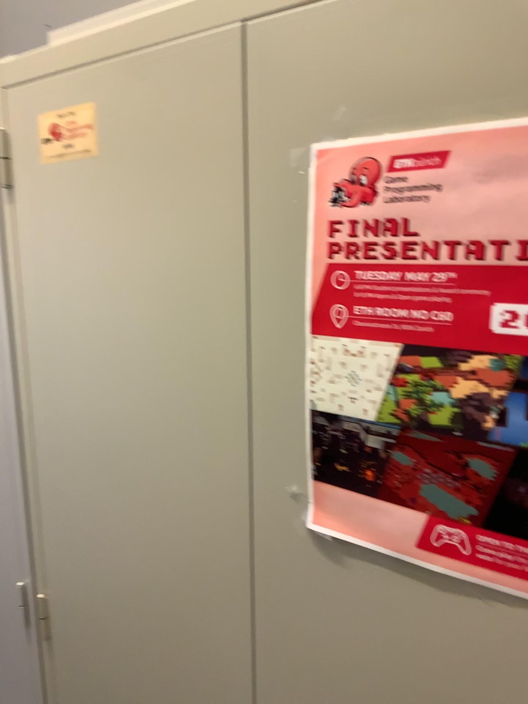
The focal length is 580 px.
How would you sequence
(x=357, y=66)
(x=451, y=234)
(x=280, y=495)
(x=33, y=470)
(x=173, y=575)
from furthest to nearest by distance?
(x=33, y=470) → (x=173, y=575) → (x=280, y=495) → (x=357, y=66) → (x=451, y=234)

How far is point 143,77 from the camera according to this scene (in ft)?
2.39

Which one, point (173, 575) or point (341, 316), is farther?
point (173, 575)

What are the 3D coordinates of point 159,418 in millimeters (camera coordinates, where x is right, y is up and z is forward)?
(-142, -101, 804)

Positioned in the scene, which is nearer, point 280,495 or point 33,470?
point 280,495

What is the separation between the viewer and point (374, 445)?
0.60 meters

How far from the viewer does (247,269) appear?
68 cm

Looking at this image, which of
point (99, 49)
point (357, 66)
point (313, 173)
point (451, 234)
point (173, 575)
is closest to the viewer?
point (451, 234)

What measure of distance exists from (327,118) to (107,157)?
342 millimetres

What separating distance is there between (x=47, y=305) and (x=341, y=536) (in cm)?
57

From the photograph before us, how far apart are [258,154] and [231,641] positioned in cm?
63

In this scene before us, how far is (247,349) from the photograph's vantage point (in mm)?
694

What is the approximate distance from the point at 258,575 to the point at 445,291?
1.42 feet

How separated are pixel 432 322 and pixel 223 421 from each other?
0.30 metres

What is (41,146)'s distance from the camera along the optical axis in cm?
87

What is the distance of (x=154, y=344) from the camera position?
2.58 ft

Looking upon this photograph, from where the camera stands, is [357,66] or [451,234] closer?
[451,234]

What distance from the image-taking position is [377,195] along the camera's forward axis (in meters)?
0.56

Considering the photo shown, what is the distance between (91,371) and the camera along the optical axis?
88cm

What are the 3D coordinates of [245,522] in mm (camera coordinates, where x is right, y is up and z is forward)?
(-23, -225, 738)

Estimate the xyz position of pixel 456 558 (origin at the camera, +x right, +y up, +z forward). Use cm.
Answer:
(19, -21, 57)

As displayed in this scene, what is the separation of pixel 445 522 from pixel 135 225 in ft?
1.71

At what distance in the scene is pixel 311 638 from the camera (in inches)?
27.6
